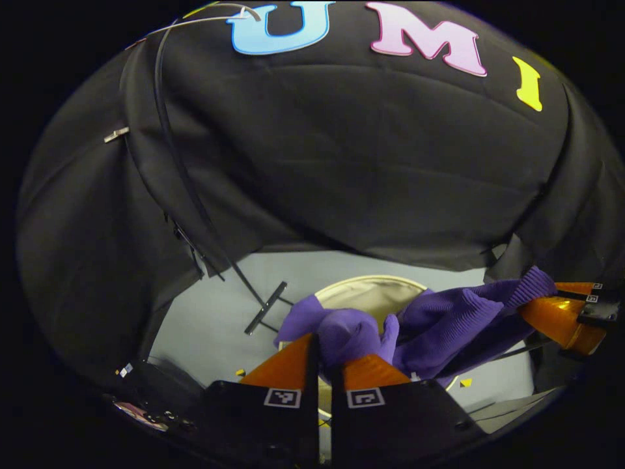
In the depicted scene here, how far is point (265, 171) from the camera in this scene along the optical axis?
23.55 inches

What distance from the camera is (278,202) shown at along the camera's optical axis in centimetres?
69.4

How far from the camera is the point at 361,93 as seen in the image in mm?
376

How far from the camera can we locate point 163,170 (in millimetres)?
619

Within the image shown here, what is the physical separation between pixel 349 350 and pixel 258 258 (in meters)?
0.95

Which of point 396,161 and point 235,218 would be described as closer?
point 396,161

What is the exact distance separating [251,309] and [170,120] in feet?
2.99

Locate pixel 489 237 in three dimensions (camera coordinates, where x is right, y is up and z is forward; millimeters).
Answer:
(729, -11, 632)

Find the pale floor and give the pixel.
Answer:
(213, 318)

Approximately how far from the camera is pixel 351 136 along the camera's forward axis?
475mm

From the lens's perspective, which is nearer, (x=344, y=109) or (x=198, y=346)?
(x=344, y=109)

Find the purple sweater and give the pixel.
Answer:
[455,318]

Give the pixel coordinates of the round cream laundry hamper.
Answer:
(371, 294)

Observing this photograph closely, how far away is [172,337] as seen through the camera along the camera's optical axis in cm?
75.3

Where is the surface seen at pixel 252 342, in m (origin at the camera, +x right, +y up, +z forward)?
(-0.255, -0.502, 0.728)

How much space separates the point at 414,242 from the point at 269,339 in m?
0.73

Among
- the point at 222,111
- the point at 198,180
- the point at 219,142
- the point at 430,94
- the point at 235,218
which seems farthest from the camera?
the point at 235,218

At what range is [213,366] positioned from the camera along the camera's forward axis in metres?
0.65

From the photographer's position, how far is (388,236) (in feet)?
2.40

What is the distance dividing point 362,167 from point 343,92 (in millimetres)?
246
